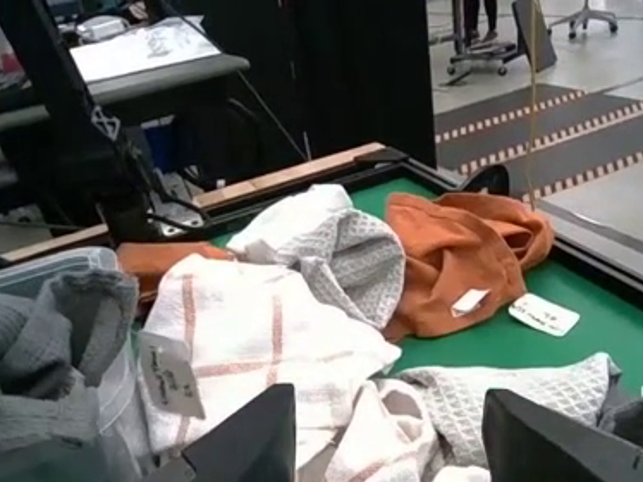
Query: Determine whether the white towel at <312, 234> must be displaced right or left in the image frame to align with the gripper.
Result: right
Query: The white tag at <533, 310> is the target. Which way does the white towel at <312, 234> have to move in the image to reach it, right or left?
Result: right
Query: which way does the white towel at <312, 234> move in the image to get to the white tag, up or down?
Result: down
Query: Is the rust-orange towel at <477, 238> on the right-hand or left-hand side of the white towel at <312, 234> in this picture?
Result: right
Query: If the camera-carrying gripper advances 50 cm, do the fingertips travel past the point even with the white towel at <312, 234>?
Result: yes
